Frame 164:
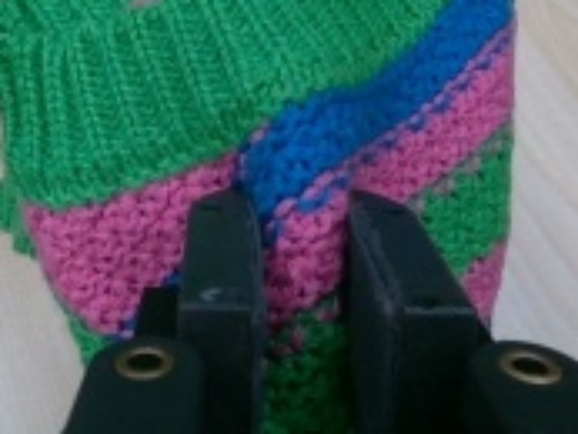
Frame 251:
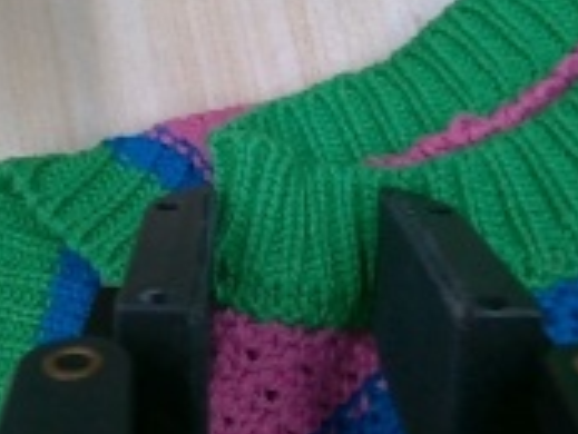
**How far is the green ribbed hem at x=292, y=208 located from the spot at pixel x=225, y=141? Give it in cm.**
It's about 1.4 centimeters.

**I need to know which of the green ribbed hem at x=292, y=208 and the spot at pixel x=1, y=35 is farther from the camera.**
The spot at pixel x=1, y=35 is further away.

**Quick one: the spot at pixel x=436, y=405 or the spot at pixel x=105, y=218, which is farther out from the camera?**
The spot at pixel x=105, y=218, by depth.

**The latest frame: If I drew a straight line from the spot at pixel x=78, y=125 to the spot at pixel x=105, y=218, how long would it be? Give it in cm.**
Looks like 3.6 centimeters.

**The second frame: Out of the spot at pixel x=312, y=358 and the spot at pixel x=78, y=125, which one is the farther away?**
The more distant is the spot at pixel x=78, y=125.

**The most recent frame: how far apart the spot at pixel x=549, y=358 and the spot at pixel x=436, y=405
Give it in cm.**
It comes to 1.3 centimeters.

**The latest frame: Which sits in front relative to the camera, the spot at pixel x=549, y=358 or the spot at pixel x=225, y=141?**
The spot at pixel x=549, y=358, by the look of it.

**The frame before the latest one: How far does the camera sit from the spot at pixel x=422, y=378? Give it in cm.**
7.4 centimeters from the camera.

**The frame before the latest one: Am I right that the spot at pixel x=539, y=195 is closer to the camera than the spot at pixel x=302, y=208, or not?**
No

